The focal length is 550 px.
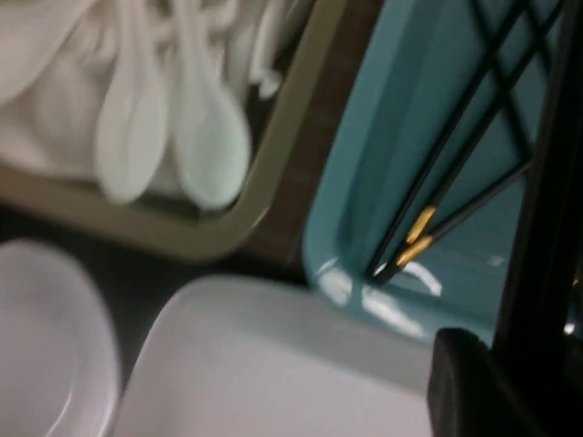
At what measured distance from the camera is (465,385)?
89 mm

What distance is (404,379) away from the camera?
0.975 ft

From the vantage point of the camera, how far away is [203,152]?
11.30 inches

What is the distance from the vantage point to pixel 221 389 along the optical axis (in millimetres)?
299

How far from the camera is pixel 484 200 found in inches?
12.70

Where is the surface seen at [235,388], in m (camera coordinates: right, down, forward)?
(-0.031, 0.093, 0.299)

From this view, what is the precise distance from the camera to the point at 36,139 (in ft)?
0.97

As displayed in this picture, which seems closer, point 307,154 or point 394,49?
point 394,49

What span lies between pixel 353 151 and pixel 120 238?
0.11 m

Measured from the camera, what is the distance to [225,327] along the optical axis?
304 millimetres

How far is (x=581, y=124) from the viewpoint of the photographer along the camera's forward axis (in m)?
0.09

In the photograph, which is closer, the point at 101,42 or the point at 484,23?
the point at 101,42

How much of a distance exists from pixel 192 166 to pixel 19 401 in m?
0.16

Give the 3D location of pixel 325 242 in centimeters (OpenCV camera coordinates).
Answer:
(1.5, 1.0, 23.7)

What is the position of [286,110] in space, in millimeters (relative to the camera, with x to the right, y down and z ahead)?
(-2, -49, 252)

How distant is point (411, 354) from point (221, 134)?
0.16m

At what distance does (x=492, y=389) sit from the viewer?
8.9 centimetres

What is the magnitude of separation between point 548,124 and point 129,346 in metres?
0.27

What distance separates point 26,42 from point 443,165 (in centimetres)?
23.7
